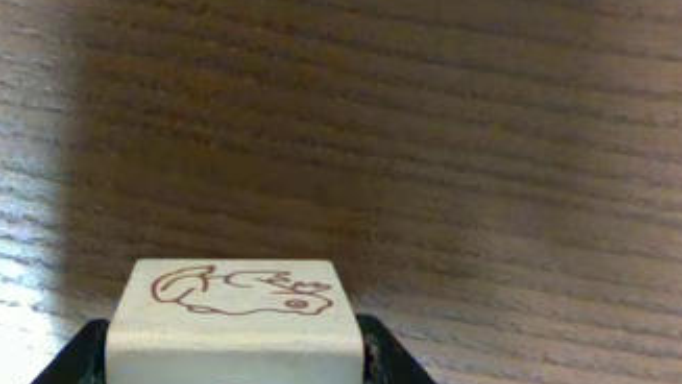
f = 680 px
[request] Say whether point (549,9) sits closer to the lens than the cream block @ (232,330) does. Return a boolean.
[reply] False
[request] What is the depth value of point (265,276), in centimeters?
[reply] Approximately 9.7 cm.
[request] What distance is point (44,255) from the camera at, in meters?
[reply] About 0.105 m from the camera.
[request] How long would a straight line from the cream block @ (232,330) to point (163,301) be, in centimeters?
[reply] My estimate is 1.1 cm.
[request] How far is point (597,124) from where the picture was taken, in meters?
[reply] I'd say 0.114 m.
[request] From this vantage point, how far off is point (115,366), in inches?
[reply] Maybe 3.0 in.
